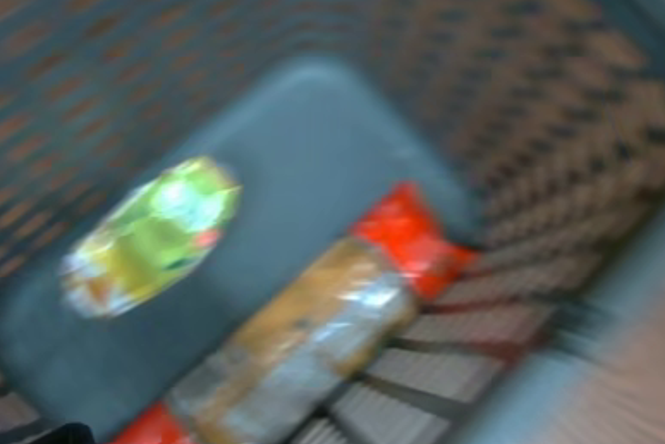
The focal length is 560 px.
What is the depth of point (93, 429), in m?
0.41
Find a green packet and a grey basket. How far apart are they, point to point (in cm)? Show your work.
Green packet: at (153, 238), depth: about 39.5 cm
Grey basket: at (536, 78), depth: about 34.0 cm
Offset across the image: about 27.4 cm
Depth offset = 39.5 - 34.0 = 5.5 cm
Total distance = sqrt(offset across the image^2 + depth offset^2) = sqrt(27.4^2 + 5.5^2) = 27.9 cm
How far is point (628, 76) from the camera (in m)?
0.29
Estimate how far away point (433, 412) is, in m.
0.26
